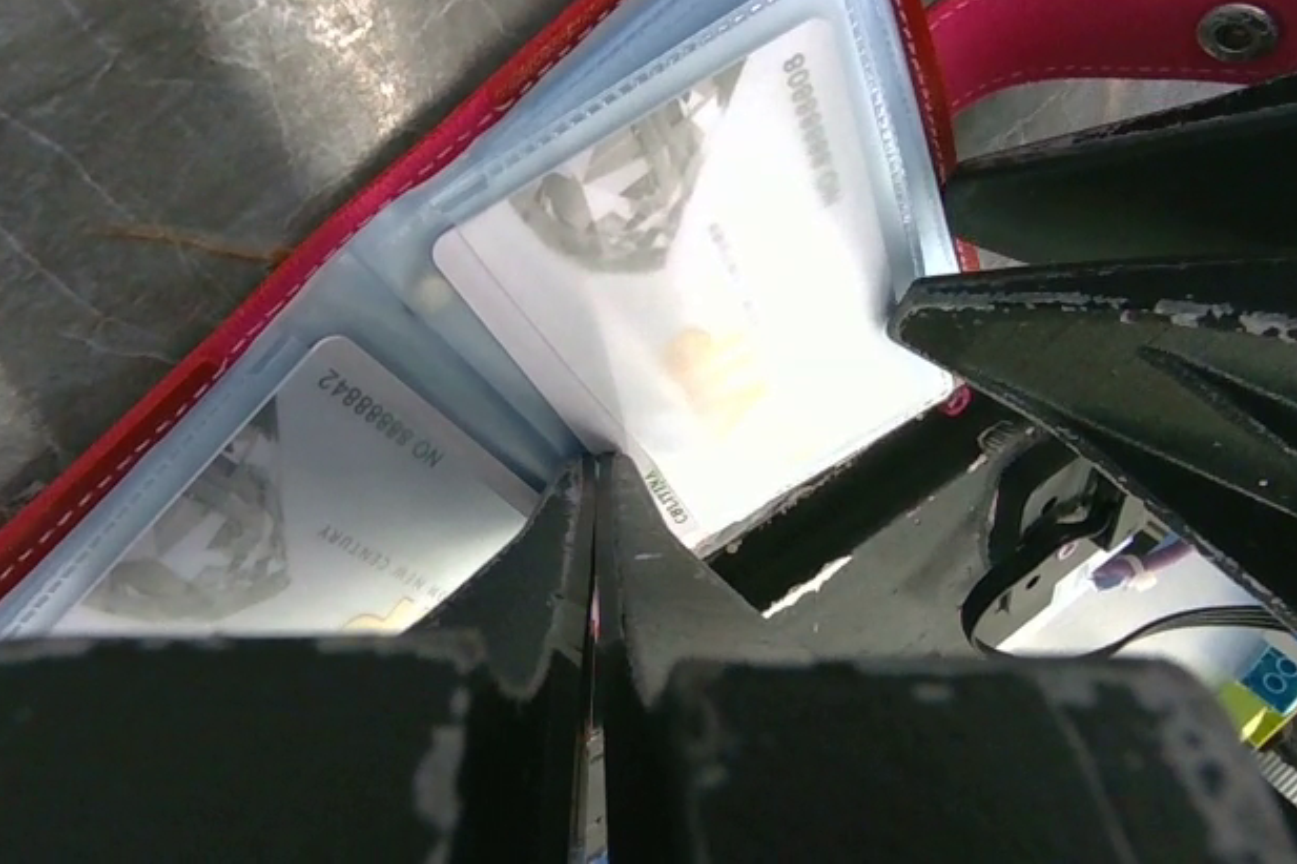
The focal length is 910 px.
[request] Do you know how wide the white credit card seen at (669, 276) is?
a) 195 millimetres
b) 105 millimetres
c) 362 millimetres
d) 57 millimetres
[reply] d
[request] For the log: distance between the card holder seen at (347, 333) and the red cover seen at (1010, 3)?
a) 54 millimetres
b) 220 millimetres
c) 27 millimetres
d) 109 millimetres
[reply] d
